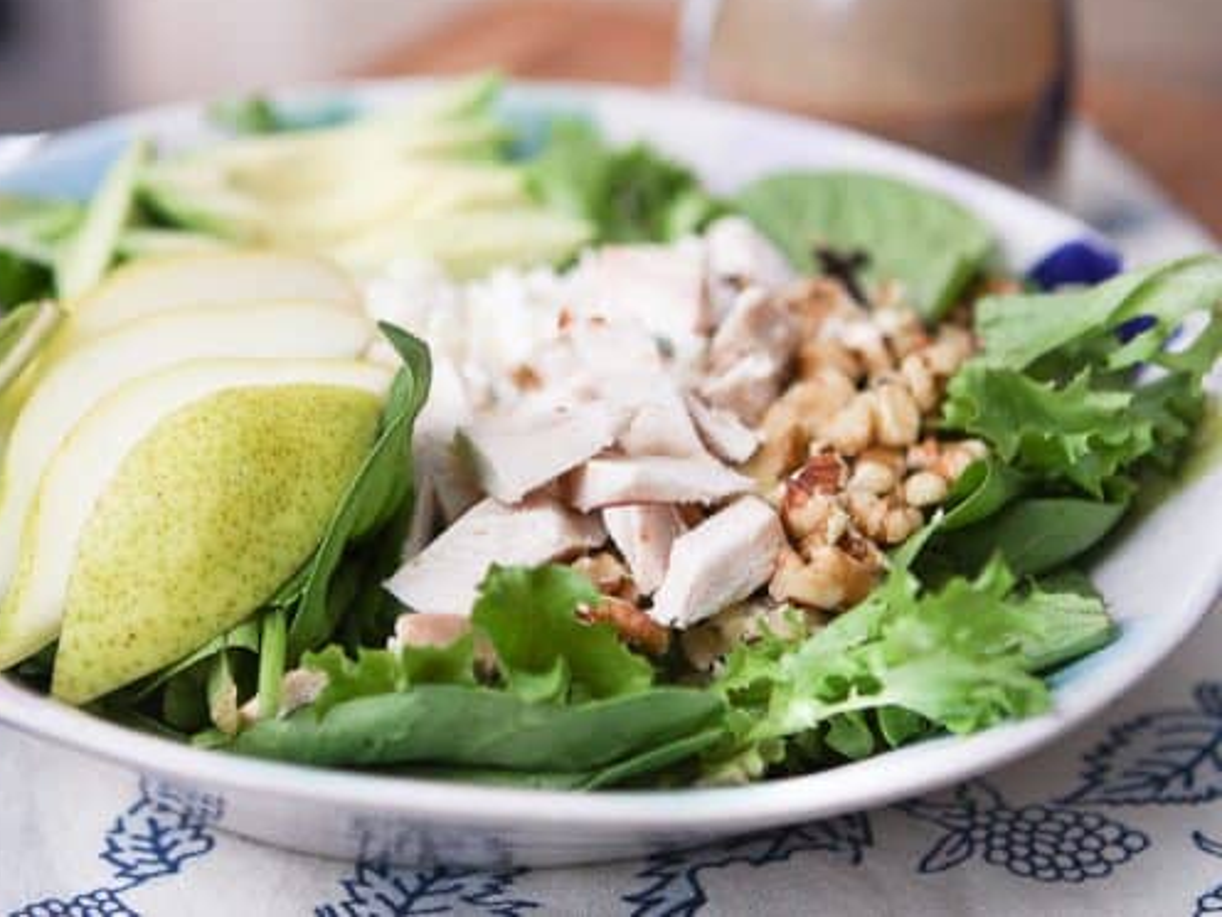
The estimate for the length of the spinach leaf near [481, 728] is 6.5 centimeters.
